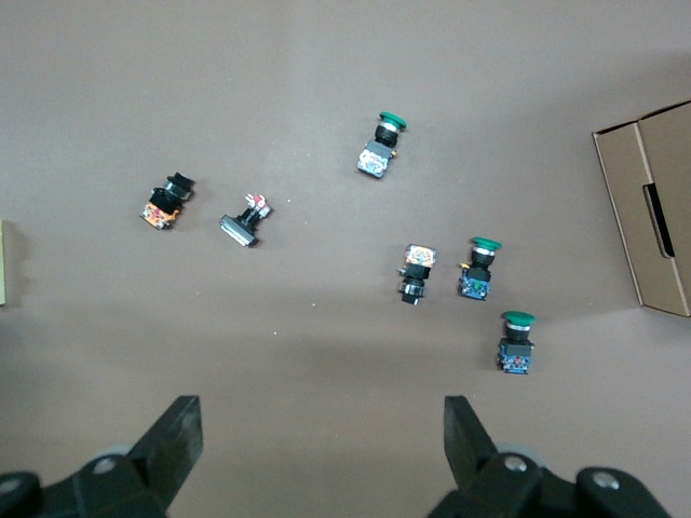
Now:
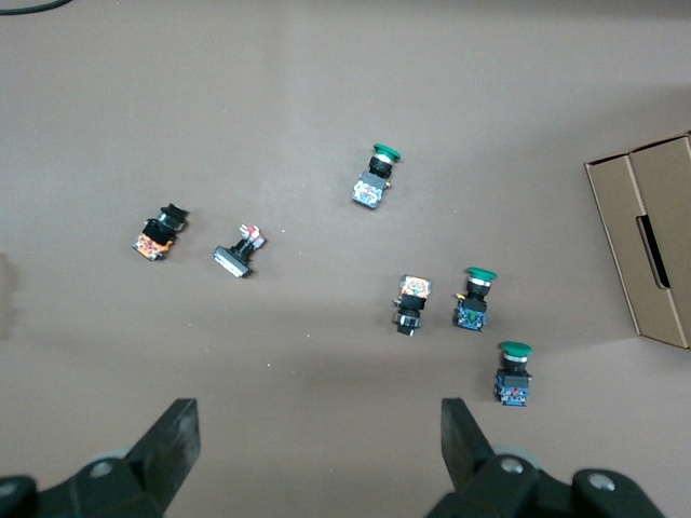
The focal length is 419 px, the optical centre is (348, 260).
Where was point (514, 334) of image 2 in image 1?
[518, 303]
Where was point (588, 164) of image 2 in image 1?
[596, 133]
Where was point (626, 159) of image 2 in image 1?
[635, 126]
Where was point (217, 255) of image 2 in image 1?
[224, 224]
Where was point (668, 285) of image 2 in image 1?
[673, 254]
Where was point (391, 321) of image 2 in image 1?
[396, 290]
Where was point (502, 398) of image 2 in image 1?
[504, 366]
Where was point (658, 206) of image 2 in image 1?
[665, 174]
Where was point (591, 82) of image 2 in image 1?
[601, 49]
